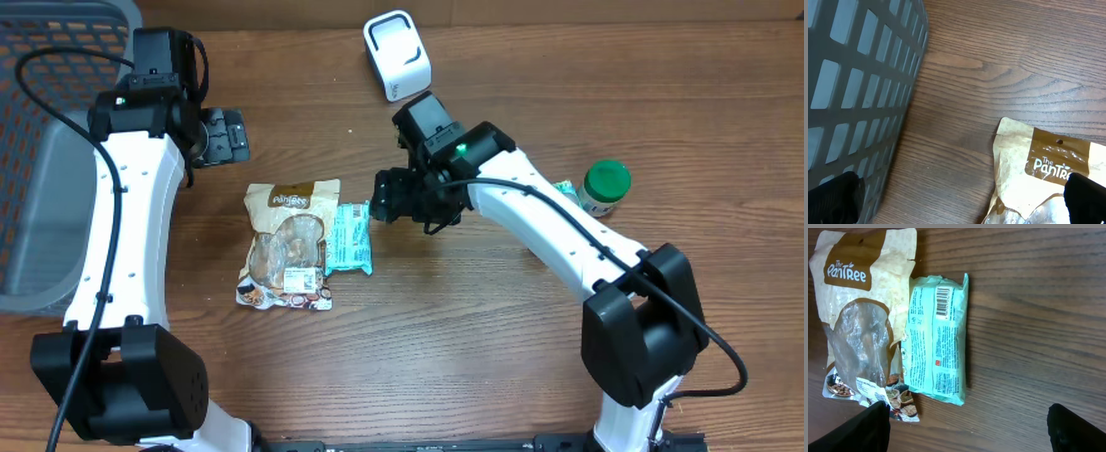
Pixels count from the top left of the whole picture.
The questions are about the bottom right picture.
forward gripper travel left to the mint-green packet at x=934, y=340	10.2 centimetres
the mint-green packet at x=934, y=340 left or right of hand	left
